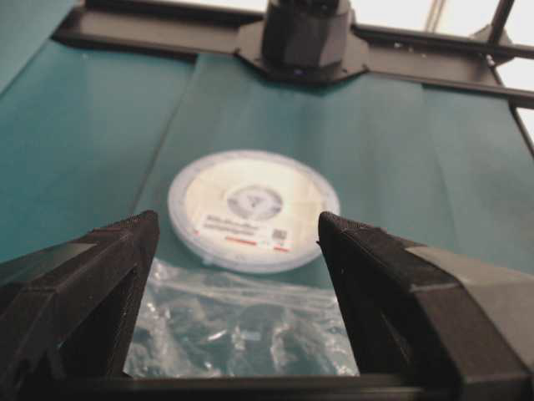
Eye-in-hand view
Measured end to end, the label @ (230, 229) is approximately 9 centimetres.
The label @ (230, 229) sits 51 centimetres from the camera.
